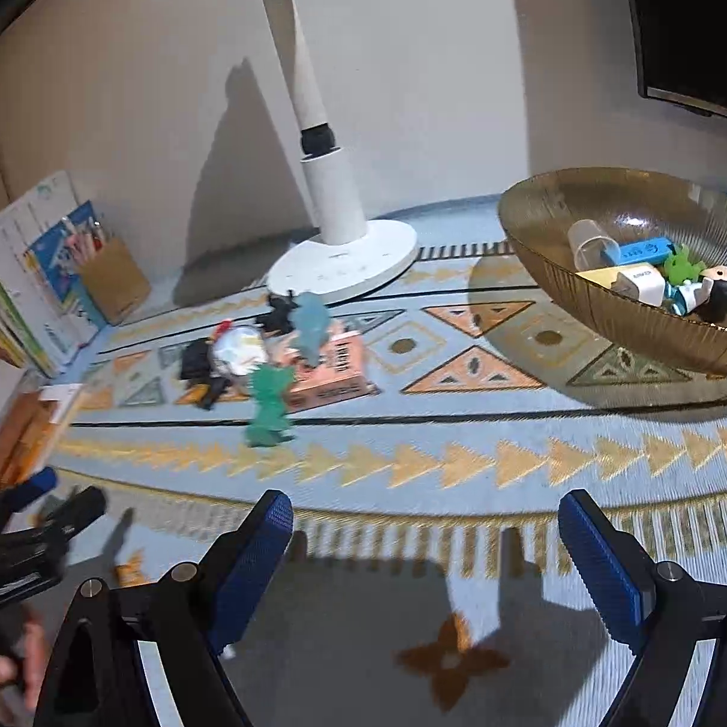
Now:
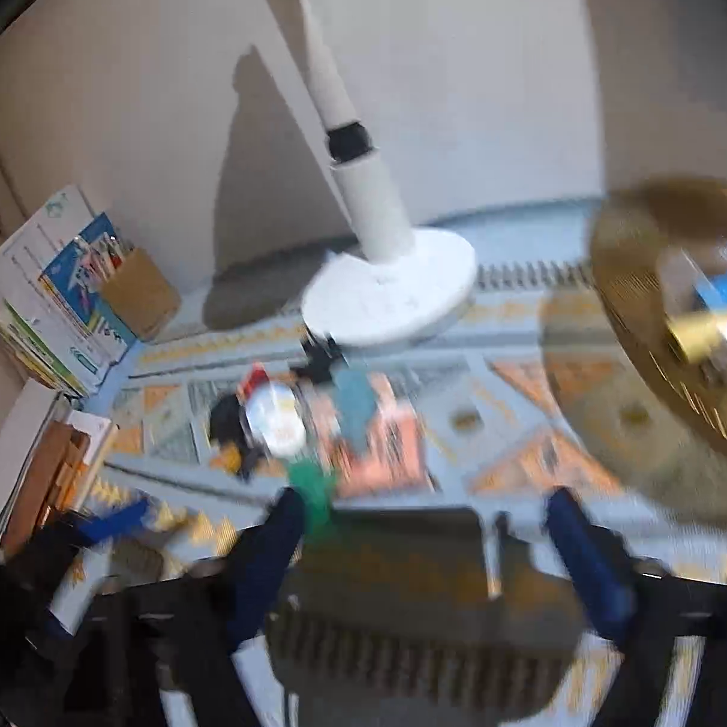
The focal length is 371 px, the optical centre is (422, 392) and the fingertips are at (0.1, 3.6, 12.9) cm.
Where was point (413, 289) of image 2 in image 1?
[363, 259]
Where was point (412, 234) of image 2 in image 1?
[364, 221]
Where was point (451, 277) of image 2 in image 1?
[395, 249]
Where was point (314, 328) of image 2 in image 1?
[277, 292]
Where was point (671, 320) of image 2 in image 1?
[580, 271]
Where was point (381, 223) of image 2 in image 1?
[340, 210]
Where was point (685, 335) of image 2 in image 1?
[594, 277]
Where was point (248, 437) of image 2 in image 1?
[214, 368]
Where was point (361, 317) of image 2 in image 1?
[318, 281]
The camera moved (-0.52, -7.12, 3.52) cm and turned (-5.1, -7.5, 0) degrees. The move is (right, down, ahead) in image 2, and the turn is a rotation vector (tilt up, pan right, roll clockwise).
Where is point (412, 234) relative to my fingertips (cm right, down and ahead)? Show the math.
Same point in image 1: (364, 221)
Lens distortion: too large to triangulate
Depth by eye ~ 31.4 cm
Right of the camera ~ -0.9 cm
Down from the camera ~ -14.4 cm
From the fingertips = (right, down, depth) - fingertips = (-0.9, -14.4, 31.4) - (0.1, 3.6, 12.9) = (-1.0, -18.0, 18.5) cm
Between the fingers? no
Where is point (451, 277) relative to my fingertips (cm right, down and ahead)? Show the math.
Same point in image 1: (395, 249)
Lens distortion: too large to triangulate
Depth by eye ~ 27.9 cm
Right of the camera ~ 2.2 cm
Down from the camera ~ -9.0 cm
From the fingertips = (right, down, depth) - fingertips = (2.2, -9.0, 27.9) - (0.1, 3.6, 12.9) = (2.1, -12.6, 15.0) cm
Between the fingers? no
